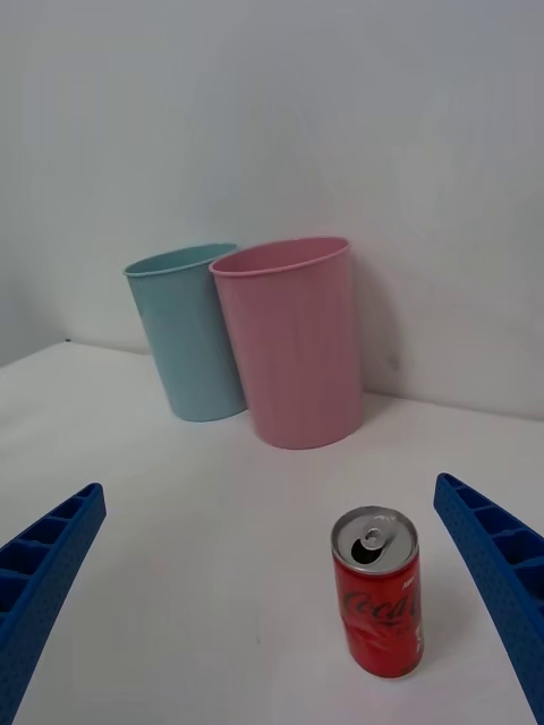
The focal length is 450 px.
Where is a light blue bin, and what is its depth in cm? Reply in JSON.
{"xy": [178, 306], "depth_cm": 56.0}
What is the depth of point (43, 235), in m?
0.985
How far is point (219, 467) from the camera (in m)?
0.533
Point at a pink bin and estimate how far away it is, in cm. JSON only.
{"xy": [291, 325], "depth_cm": 46.9}
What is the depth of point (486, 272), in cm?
47.4
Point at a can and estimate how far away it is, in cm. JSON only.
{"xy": [376, 562], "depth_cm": 25.6}
